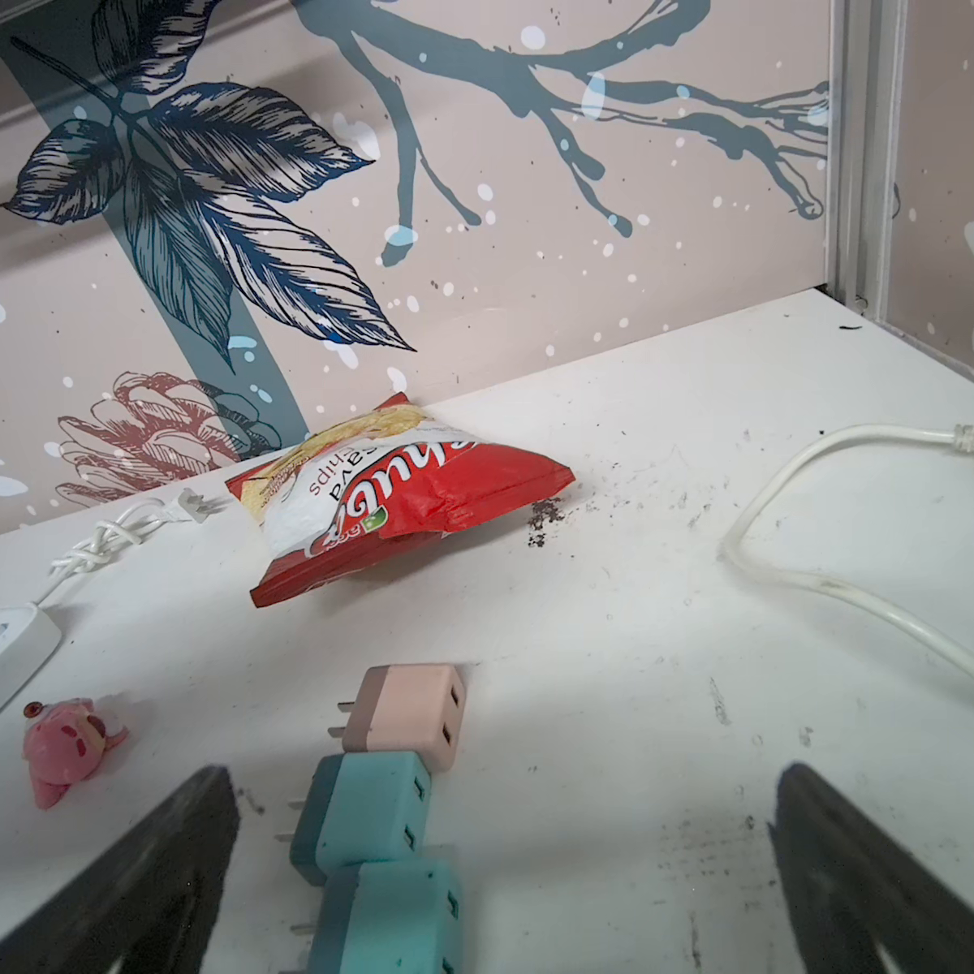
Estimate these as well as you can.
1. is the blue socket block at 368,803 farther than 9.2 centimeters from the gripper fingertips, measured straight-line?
yes
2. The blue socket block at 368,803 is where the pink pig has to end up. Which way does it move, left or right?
right
